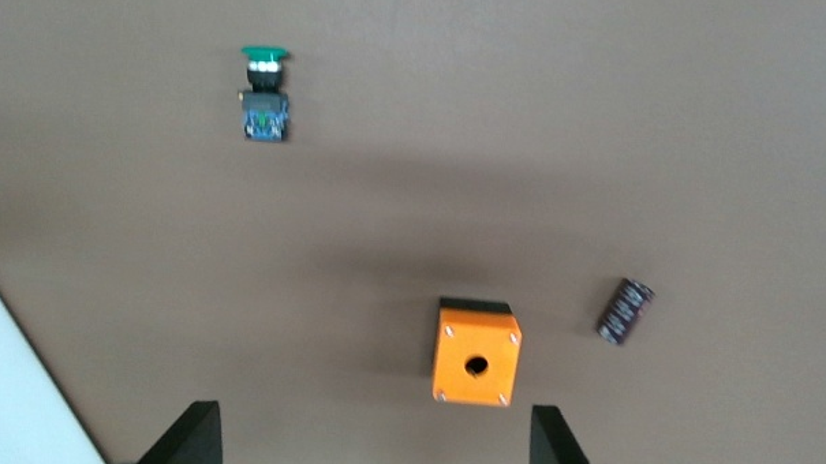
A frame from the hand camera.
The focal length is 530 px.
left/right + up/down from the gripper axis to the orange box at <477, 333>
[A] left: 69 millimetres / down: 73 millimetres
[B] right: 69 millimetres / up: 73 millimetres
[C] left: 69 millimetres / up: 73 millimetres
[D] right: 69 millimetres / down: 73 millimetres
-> [D]
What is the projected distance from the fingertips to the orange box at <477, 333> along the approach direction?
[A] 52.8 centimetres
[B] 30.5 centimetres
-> [B]
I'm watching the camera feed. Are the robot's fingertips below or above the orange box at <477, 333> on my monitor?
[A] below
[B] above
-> [A]
